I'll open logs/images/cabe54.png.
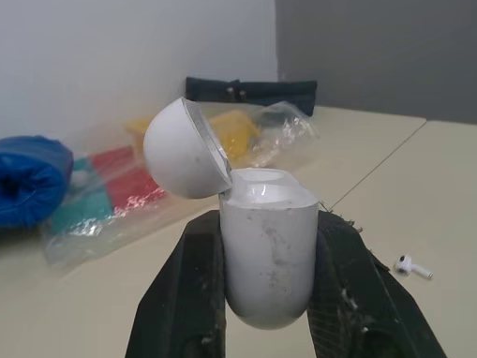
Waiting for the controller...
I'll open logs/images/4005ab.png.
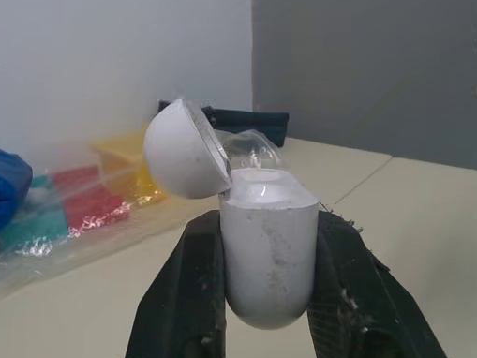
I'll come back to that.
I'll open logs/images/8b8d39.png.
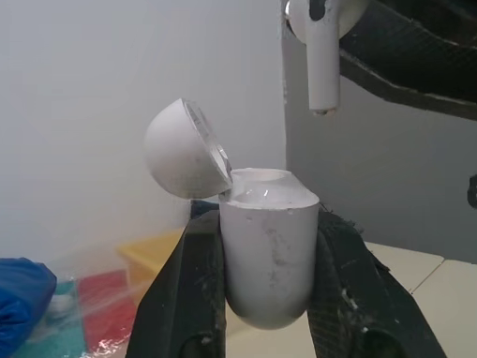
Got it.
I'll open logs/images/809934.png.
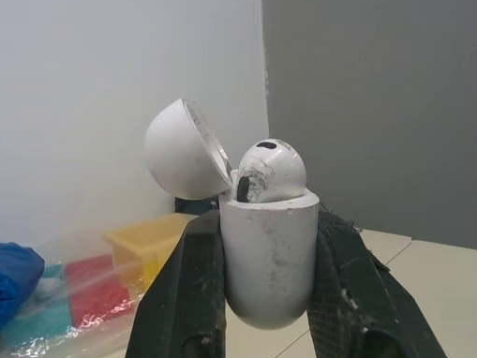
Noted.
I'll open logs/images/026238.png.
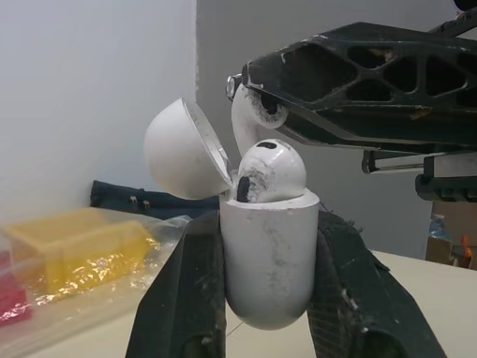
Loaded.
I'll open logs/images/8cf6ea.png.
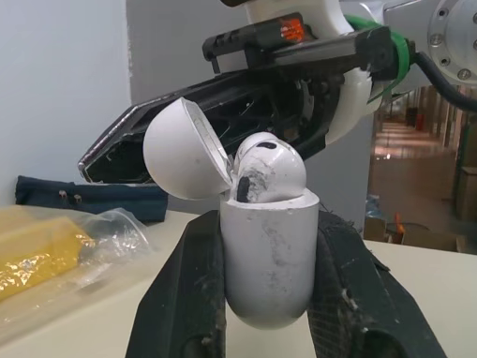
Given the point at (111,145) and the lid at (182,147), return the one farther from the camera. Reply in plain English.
Of the point at (111,145) and the lid at (182,147), the one sitting further away is the point at (111,145).

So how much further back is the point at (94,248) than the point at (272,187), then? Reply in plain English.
Along the depth axis, the point at (94,248) lies beyond the point at (272,187) by 387 millimeters.

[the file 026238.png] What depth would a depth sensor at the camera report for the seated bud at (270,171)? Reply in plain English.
The estimated depth of the seated bud at (270,171) from the camera is 70 millimeters.

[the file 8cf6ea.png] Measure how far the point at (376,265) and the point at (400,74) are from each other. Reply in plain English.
The distance from the point at (376,265) to the point at (400,74) is 126 millimeters.

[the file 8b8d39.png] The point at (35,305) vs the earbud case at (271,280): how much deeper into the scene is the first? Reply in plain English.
The distance from the camera to the point at (35,305) exceeds that to the earbud case at (271,280) by 287 millimeters.

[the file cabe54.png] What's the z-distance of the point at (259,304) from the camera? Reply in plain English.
The depth of the point at (259,304) is 73 millimeters.

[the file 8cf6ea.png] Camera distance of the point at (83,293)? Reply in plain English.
The camera sees the point at (83,293) at a depth of 428 millimeters.

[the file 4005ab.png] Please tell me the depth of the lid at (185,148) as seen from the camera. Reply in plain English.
The estimated depth of the lid at (185,148) from the camera is 71 millimeters.

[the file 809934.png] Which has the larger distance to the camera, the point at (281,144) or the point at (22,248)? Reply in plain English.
Between the point at (281,144) and the point at (22,248), the object deeper in the scene is the point at (22,248).

